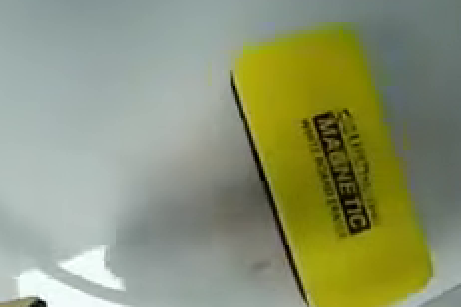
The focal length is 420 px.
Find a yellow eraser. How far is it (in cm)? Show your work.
Position in the image: (304, 86)
Edge pixels: (271, 193), (394, 152)
Size in the image = √((394 - 271)² + (193 - 152)²) = 130 px
Actual size ≈ 4.8 cm
Distance from the camera = focal length · actual size / size in the image = 420 · 4.8 / 130 = 15.5 cm
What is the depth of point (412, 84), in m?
0.187
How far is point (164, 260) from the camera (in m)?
0.161
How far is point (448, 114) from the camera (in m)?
0.188
